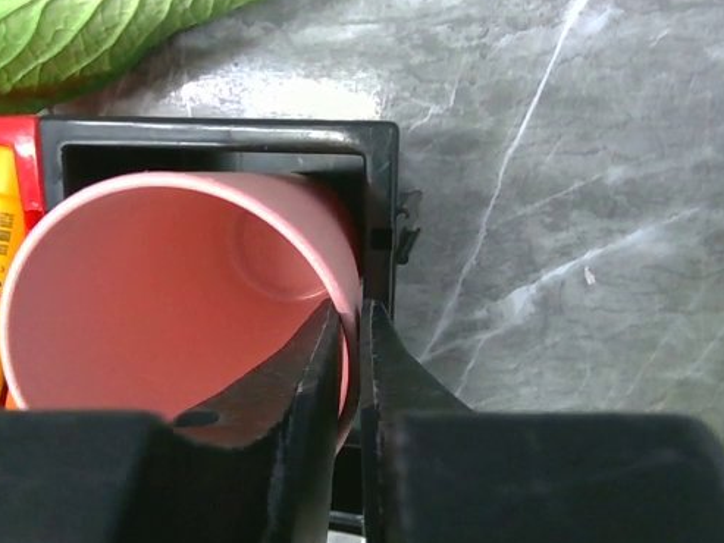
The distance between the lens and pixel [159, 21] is 7.9 in.
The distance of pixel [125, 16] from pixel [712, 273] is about 9.7 in.
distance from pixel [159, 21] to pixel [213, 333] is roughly 4.4 in
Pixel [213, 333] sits 8.2 in from the camera.
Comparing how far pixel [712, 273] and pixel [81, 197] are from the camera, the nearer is pixel [81, 197].
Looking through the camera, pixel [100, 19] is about 7.6 in away.
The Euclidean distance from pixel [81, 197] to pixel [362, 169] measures 3.2 in.
